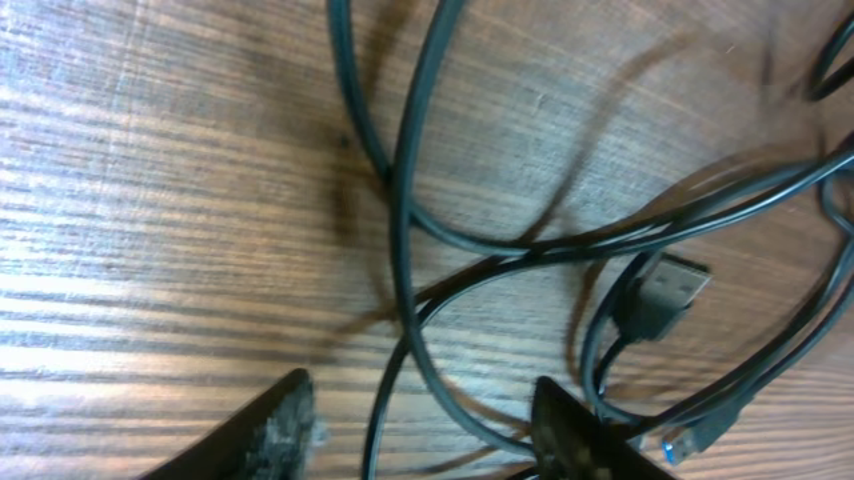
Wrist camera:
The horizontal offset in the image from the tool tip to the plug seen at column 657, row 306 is 8 cm to the right.
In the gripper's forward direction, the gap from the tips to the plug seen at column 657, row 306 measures 5 cm.
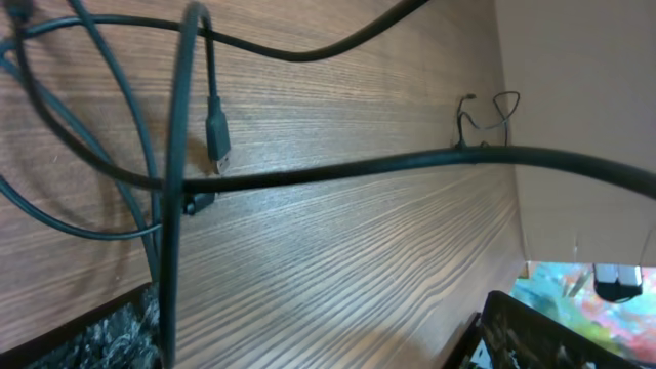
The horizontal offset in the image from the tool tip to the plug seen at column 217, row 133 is 7 cm to the left.
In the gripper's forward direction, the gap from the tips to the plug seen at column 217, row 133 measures 12 cm.
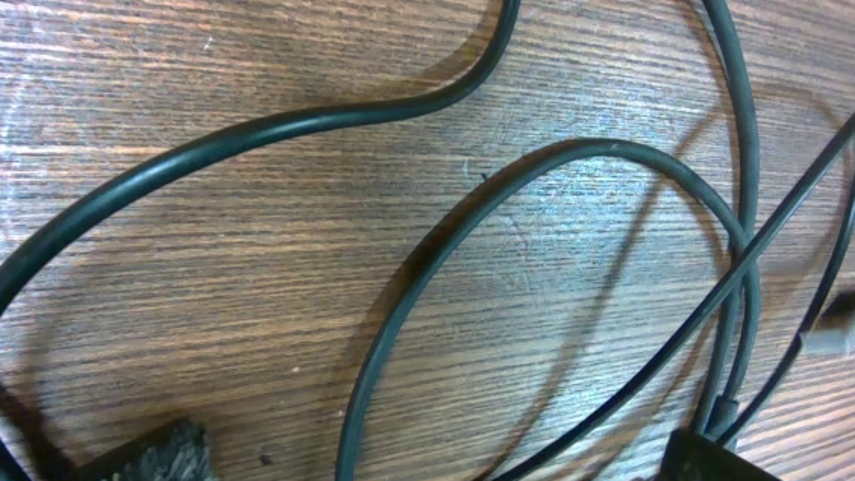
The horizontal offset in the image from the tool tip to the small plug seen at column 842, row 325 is 16 cm to the right.
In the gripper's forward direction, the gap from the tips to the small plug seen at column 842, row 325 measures 9 cm.
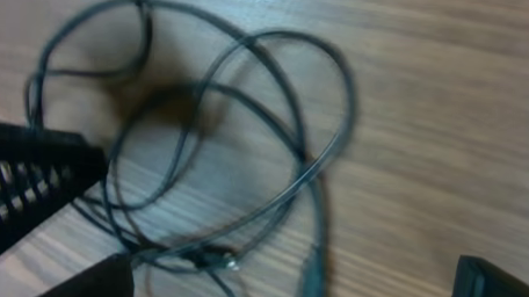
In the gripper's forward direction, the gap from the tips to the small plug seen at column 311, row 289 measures 8 cm.
